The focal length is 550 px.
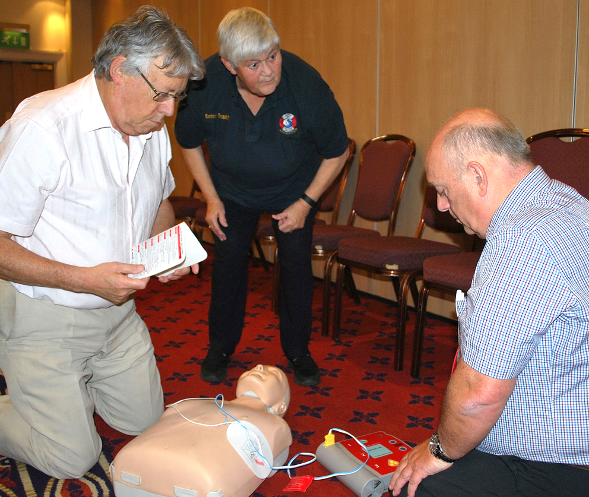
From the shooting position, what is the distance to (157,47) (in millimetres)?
1595

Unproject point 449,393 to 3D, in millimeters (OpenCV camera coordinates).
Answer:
(318, 299, 1140)

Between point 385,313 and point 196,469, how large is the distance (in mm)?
2393

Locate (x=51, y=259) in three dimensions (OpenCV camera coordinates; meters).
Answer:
(-0.72, 0.03, 1.64)

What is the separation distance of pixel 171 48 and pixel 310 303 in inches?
53.2

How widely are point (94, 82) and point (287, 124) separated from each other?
85cm

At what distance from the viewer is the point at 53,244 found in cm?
170

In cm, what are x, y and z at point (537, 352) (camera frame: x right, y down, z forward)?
(49, 21, 111)

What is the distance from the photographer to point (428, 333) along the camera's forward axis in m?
3.32

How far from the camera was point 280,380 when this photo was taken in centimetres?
205

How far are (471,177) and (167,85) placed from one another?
95 centimetres

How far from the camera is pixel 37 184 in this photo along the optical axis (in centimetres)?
158

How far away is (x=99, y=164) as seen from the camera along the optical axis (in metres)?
1.73

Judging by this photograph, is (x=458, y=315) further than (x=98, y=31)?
No

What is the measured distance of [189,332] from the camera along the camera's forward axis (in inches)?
131

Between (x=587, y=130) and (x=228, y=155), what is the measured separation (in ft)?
5.25

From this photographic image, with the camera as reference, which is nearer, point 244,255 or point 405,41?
point 244,255

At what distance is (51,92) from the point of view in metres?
1.76

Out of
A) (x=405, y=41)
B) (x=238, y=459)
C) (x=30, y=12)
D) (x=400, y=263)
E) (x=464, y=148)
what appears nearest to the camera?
(x=464, y=148)

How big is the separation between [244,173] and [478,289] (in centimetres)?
151

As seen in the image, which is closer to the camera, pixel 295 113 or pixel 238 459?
pixel 238 459

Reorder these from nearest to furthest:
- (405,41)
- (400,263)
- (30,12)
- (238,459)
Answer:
(238,459)
(400,263)
(405,41)
(30,12)

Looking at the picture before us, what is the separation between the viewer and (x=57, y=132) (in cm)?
162
